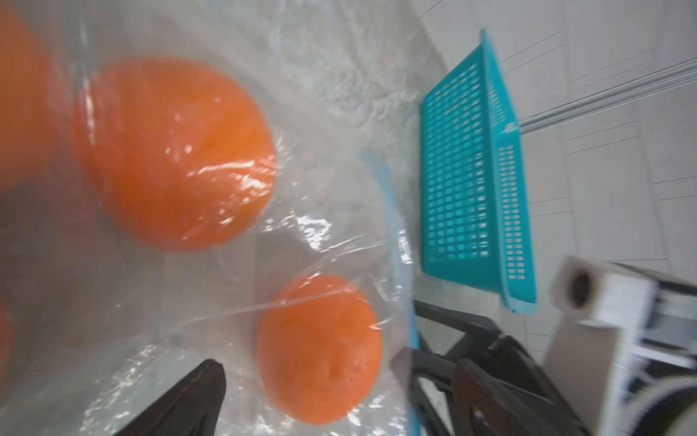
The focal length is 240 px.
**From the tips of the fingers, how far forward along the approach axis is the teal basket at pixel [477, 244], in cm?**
18.3 centimeters

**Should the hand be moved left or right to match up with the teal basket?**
right

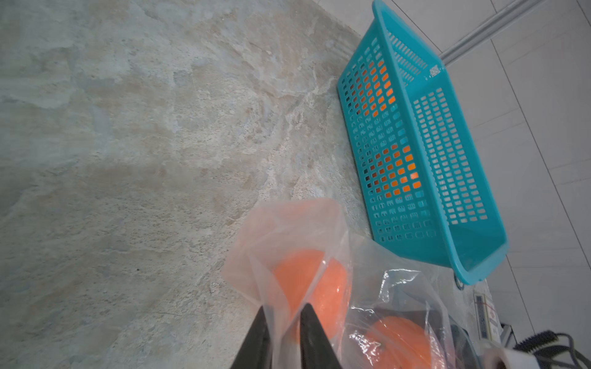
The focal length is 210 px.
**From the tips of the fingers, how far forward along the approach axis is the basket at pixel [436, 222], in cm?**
12.2 centimeters

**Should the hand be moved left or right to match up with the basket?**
right

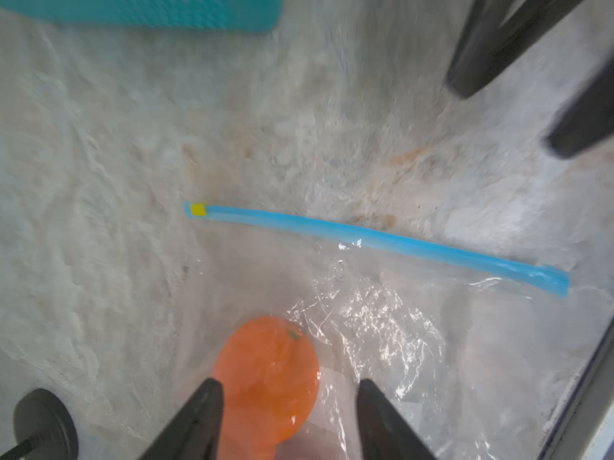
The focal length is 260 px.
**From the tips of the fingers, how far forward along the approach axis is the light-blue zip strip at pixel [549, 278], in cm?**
7.1 centimeters

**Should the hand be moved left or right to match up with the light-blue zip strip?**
right

